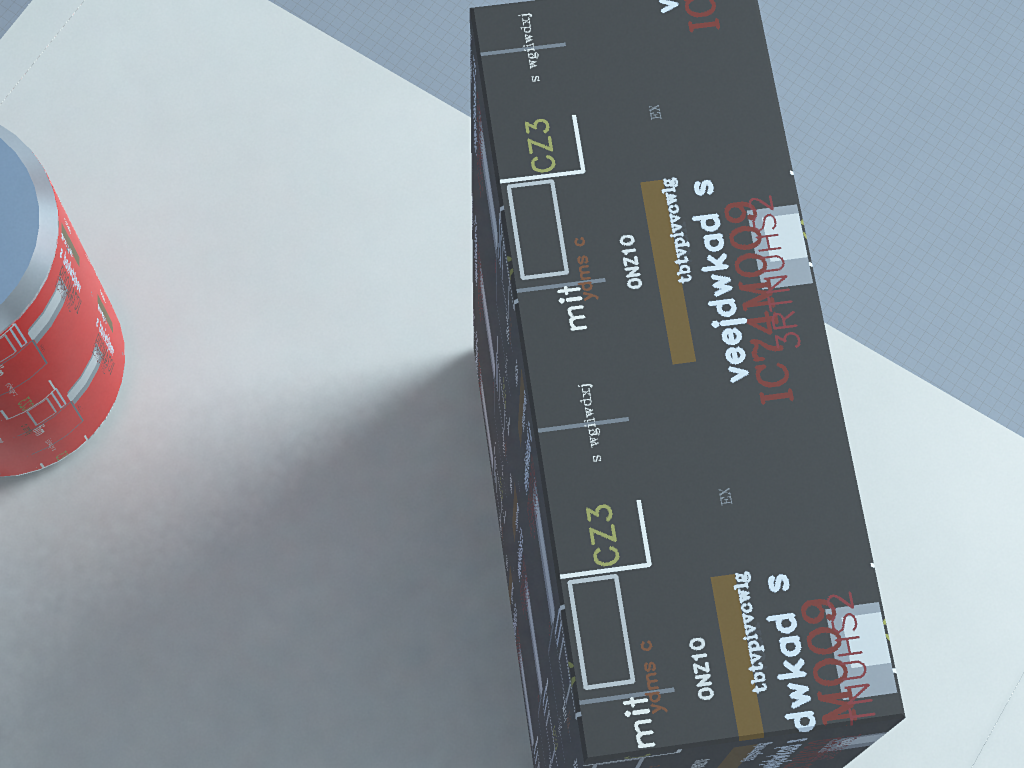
How far is the point at (296,626) away from the point at (984,285), in cm? Format: JSON -> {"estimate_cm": 141.8}
How far is the point at (296,626) from me, looking through this camera, in cm? Format: JSON -> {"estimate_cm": 58.4}
Estimate the camera's range to the point at (446,525). Measure in cm. Format: JSON -> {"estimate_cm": 59.5}
am i right that the point at (868,277) is further from camera than the point at (424,446)
Format: JSON -> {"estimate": true}
100 centimetres — is the point at (192,639) closer than that to the camera? Format: JSON -> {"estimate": true}
